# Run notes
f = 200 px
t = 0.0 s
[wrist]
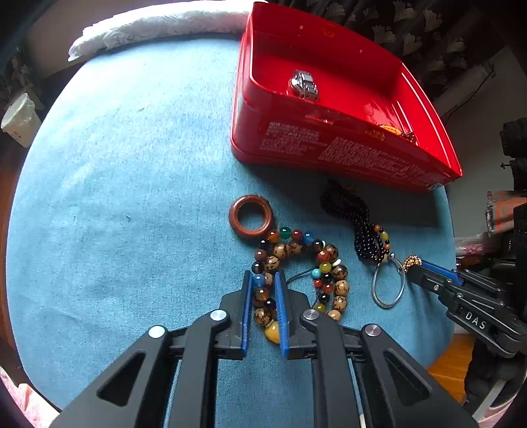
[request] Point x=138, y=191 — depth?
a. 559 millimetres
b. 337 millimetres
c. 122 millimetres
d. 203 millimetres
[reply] c
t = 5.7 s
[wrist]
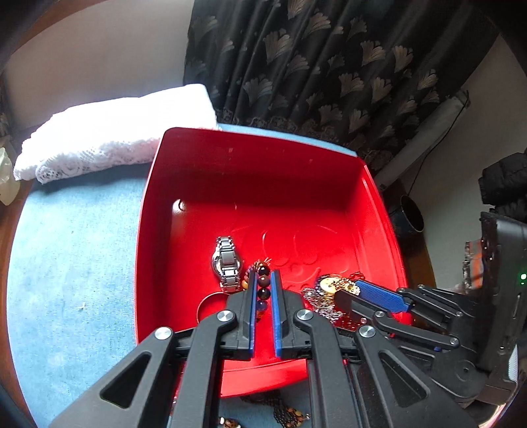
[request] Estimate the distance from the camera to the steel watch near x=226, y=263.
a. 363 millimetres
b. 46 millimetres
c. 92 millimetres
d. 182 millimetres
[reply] d
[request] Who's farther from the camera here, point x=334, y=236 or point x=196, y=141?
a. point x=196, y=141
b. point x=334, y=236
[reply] b
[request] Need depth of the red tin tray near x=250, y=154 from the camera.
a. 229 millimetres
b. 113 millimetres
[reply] a
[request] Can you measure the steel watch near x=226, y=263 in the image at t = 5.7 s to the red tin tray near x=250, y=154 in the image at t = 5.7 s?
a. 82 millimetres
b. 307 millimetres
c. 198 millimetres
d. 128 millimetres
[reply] d
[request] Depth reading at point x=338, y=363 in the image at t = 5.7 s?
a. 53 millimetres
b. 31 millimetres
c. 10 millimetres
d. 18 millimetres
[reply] a
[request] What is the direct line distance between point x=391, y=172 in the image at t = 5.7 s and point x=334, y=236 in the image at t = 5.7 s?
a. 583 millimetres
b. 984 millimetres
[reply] b
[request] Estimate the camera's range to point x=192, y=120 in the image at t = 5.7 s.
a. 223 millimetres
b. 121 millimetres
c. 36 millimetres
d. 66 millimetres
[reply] a
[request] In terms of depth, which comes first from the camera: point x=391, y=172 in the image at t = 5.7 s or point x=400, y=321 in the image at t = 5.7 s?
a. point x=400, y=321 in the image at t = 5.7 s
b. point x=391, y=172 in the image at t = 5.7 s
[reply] a
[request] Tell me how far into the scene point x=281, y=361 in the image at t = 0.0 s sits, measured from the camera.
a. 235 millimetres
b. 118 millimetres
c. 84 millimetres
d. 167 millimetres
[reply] b
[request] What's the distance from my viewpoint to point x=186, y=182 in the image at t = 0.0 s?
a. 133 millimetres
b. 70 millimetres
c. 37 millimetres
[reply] a
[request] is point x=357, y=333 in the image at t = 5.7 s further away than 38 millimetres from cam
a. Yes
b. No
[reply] a
